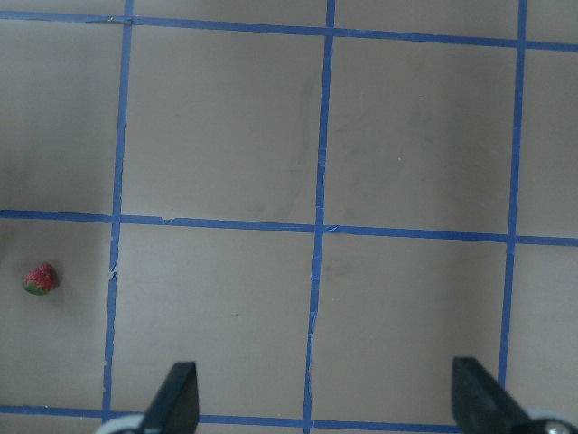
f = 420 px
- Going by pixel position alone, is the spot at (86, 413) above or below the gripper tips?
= below
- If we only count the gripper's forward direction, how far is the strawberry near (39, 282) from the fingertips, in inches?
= 12.1
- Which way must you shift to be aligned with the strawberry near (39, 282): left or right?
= left
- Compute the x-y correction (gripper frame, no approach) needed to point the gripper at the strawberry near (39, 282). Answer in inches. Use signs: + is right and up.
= (-11.8, -1.9)
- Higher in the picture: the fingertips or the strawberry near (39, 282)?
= the strawberry near (39, 282)
